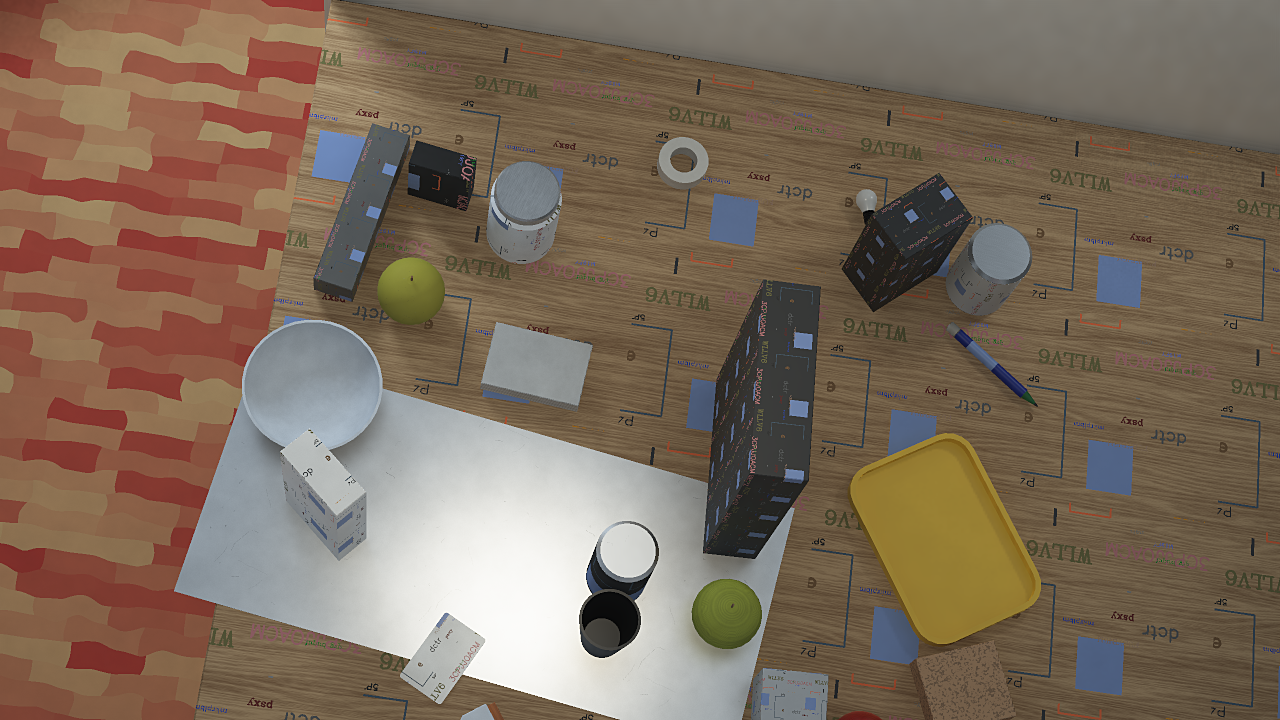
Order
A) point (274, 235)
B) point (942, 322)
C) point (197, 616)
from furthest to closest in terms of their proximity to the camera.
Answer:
point (274, 235)
point (197, 616)
point (942, 322)

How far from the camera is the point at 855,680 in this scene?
2.392 meters

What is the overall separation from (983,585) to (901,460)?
167 millimetres

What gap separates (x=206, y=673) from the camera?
2314 mm

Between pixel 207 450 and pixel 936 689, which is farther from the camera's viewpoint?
pixel 207 450

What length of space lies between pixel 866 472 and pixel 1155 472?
34.0cm

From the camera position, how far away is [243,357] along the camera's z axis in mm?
3200

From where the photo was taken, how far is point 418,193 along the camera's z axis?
2.506m

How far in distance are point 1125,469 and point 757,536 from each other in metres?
0.469

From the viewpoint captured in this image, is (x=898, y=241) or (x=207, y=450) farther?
(x=207, y=450)

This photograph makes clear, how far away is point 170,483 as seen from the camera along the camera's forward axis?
3.127 m

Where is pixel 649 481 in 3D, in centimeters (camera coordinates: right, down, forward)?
(1.1, 13.5, 243.8)

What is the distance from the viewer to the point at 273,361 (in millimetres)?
2417

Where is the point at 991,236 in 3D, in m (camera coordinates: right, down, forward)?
(0.395, -0.139, 2.464)

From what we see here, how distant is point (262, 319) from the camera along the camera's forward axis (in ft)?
10.572

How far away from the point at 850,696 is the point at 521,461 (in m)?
0.442

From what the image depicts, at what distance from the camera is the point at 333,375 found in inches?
95.73

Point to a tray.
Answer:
(944, 539)
